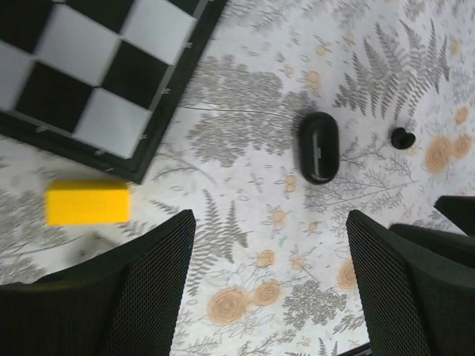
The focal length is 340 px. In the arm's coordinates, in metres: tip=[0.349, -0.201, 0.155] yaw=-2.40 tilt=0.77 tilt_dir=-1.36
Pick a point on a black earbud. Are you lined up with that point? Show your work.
Black earbud: at (403, 138)
Where the gripper would land, going straight down: (196, 158)
Offset right in the picture ~ 0.218 m
Offset up in the picture ~ 0.005 m
Picture right, in the arm's axes = (cos(yaw), sin(yaw)) = (cos(-2.40), sin(-2.40)) = (-0.737, -0.675)
Picture up, in the arm's axes = (-sin(yaw), cos(yaw)) = (0.675, -0.737)
Move = offset right * picture right + offset up * picture up = 0.218 * (-0.737, -0.675) + 0.005 * (0.675, -0.737) = (-0.157, -0.151) m
Target = tip + move = (0.349, -0.201) + (-0.157, -0.151) = (0.192, -0.352) m
Length of the move = sqrt((-0.157)**2 + (-0.151)**2) = 0.218 m
Lined up (within 0.02 m)? 0.218 >= 0.02, so no
